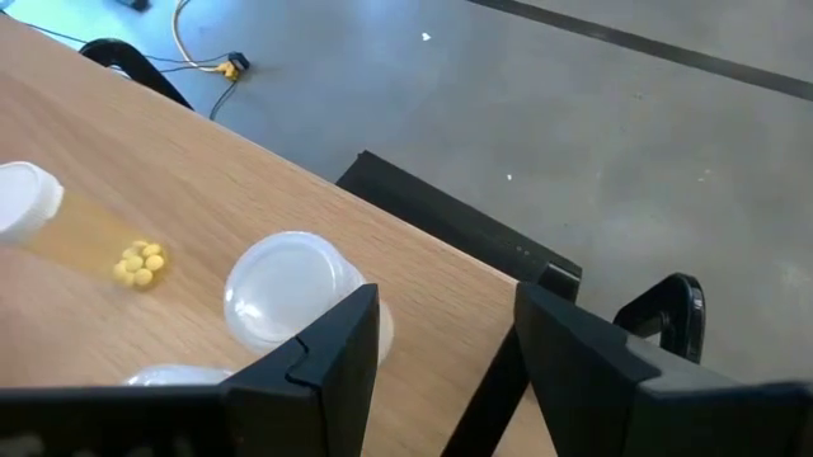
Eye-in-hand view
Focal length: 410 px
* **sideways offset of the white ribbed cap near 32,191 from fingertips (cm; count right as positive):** -13
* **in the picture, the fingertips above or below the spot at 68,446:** above
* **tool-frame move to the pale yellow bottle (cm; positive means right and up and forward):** -12, 1, 2
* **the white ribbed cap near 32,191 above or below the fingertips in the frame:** above
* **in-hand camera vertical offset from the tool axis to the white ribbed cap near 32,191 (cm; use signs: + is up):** 2
